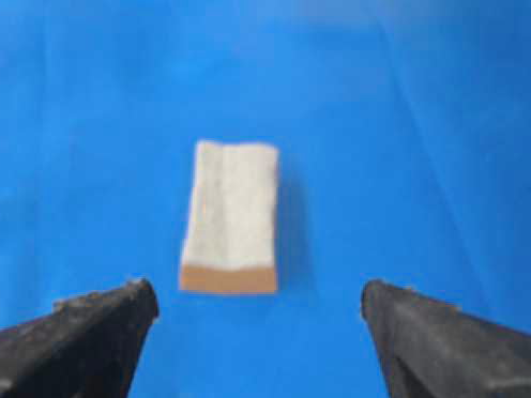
I'm curious how wide the sponge is.
Roughly 54 millimetres

distance from camera to the sponge?
Roughly 434 millimetres

